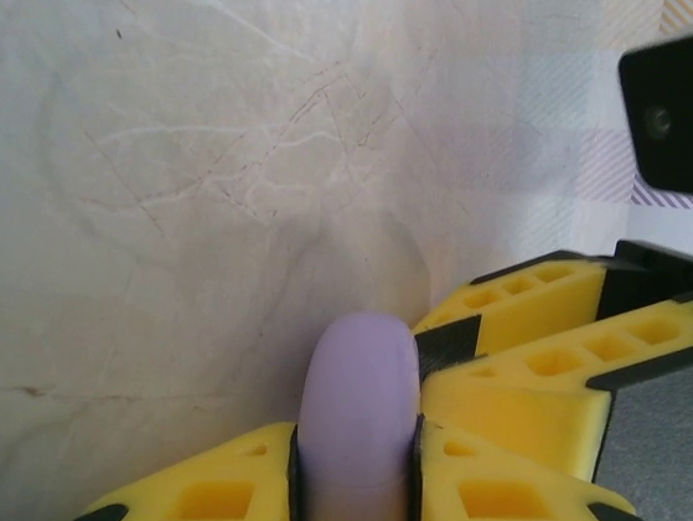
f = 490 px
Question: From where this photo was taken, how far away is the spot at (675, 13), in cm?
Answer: 52.1 cm

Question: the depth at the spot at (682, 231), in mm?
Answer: 567 mm

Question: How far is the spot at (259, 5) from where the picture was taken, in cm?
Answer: 8.1 cm

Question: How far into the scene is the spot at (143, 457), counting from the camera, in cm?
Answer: 7.7 cm

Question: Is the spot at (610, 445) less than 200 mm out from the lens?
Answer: Yes

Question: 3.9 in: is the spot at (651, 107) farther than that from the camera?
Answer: Yes

